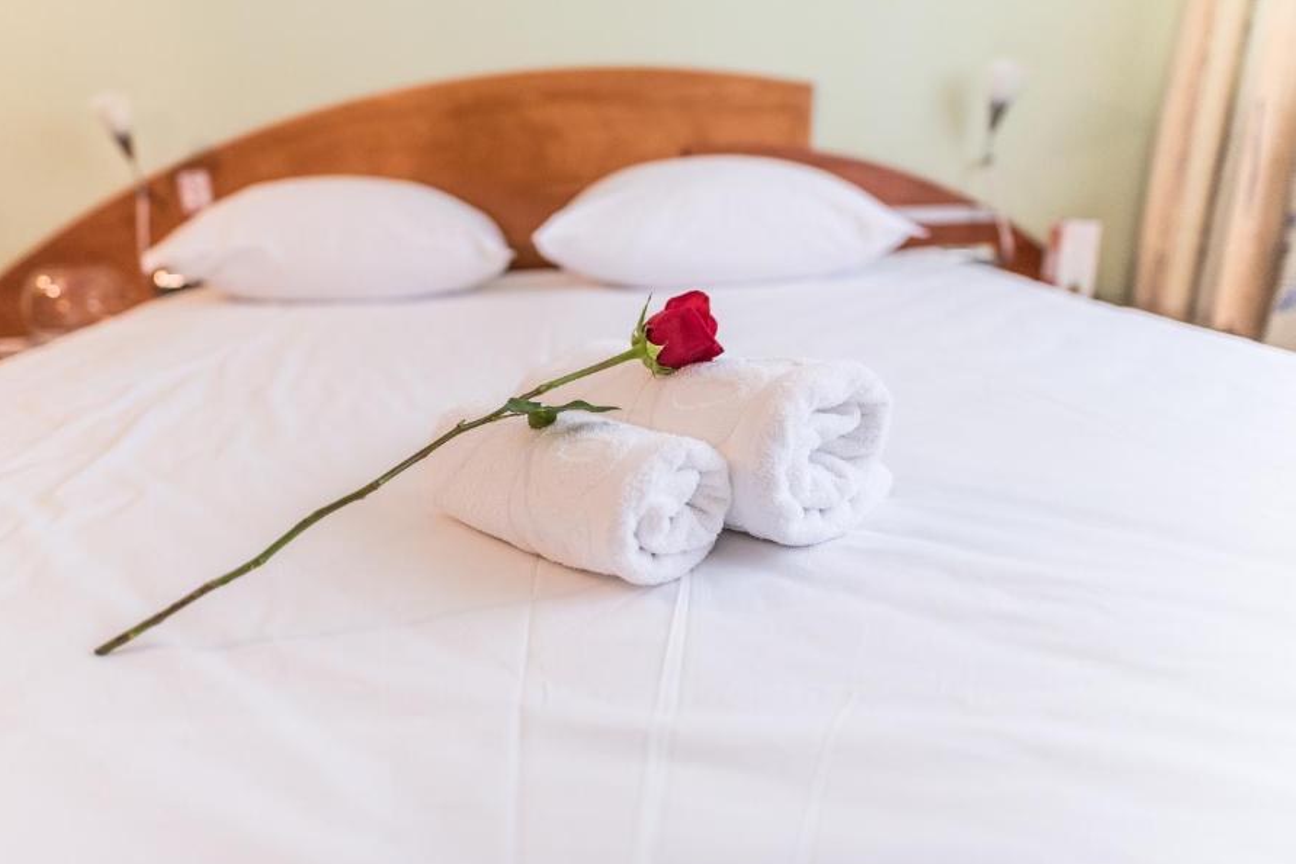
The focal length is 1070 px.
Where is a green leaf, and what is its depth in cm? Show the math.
Location: (551, 411)
Endpoints: (507, 410), (618, 407)
Span in pixels = sqrt((618 - 507)^2 + (410 - 407)^2) = 111 px
Physical span: about 8.0 cm
Distance = focal length * physical span / span in pixels = 1070 * 8.0 / 111 = 77.1 cm
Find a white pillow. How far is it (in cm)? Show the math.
Location: (719, 222)
Endpoints: (532, 237), (910, 219)
Span in pixels = sqrt((910 - 532)^2 + (237 - 219)^2) = 378 px
Physical span: about 57.2 cm
Distance = focal length * physical span / span in pixels = 1070 * 57.2 / 378 = 161.9 cm
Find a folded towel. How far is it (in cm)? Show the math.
Location: (760, 434)
Endpoints: (555, 362), (891, 478)
Span in pixels = sqrt((891 - 555)^2 + (478 - 362)^2) = 355 px
Physical span: about 26.2 cm
Distance = focal length * physical span / span in pixels = 1070 * 26.2 / 355 = 79.0 cm
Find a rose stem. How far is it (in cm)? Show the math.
Location: (347, 500)
Endpoints: (93, 651), (637, 347)
Span in pixels = sqrt((637 - 93)^2 + (651 - 347)^2) = 623 px
Physical span: about 41.3 cm
Distance = focal length * physical span / span in pixels = 1070 * 41.3 / 623 = 70.9 cm
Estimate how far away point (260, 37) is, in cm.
189.6
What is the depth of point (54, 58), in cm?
187.0
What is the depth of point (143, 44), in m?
1.881
